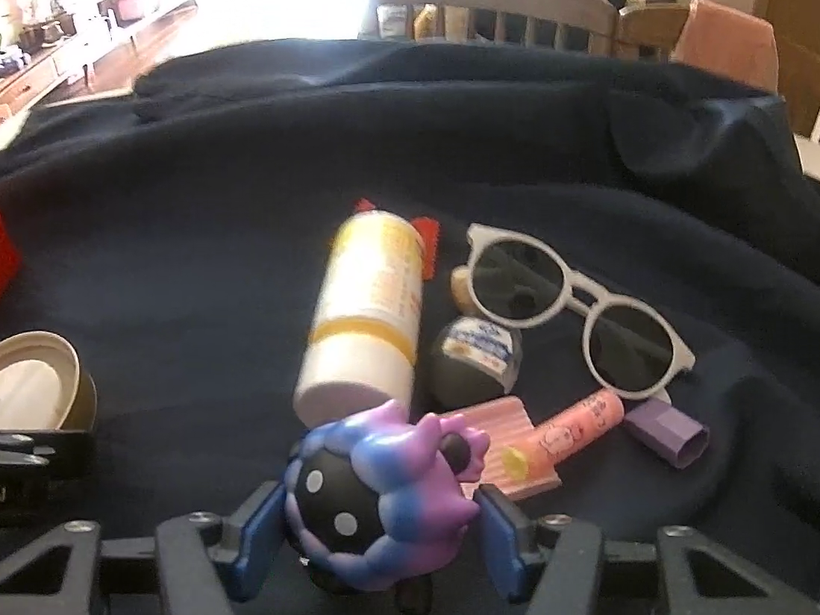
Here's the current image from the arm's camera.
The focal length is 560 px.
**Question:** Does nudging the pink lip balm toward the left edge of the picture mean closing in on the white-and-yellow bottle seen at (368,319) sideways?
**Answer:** yes

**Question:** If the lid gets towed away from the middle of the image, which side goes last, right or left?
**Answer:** right

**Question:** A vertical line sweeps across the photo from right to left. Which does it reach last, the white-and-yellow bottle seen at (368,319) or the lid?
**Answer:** the lid

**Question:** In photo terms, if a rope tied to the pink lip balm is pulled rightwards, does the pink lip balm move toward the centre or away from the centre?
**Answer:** away from the centre

